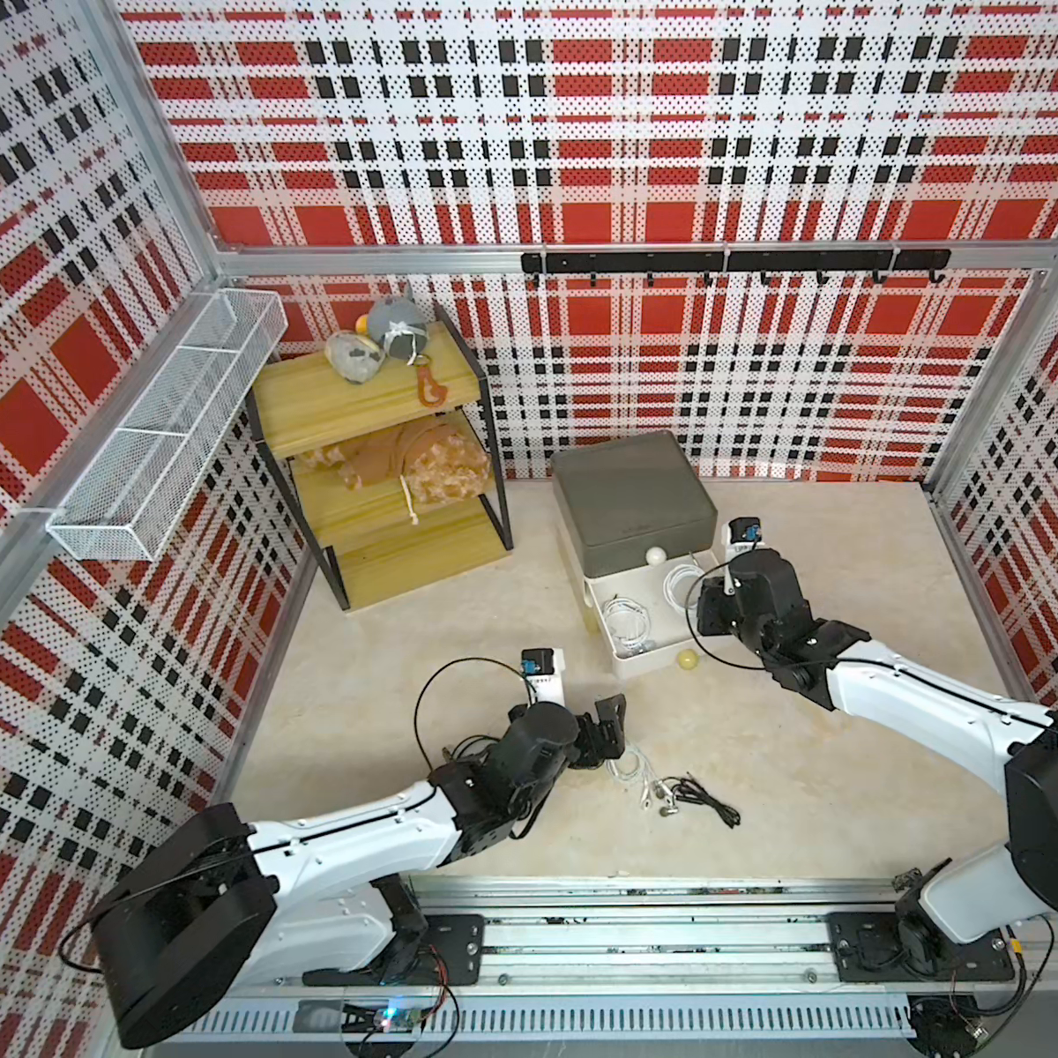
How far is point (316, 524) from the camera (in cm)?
93.8
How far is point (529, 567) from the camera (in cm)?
112.3
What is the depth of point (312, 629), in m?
1.062
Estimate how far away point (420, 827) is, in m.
0.557
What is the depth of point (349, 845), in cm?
50.2
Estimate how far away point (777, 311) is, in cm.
101.1
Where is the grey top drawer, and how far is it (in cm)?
(629, 500), 92.3 cm
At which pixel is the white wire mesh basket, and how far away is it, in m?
(126, 507), 0.695 m
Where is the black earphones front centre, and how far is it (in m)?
(685, 790), 0.868 m
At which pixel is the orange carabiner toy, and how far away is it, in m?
(431, 393), 0.871 m
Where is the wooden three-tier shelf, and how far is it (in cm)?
(394, 469), 92.3 cm
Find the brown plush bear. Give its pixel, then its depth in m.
(440, 459), 0.901 m
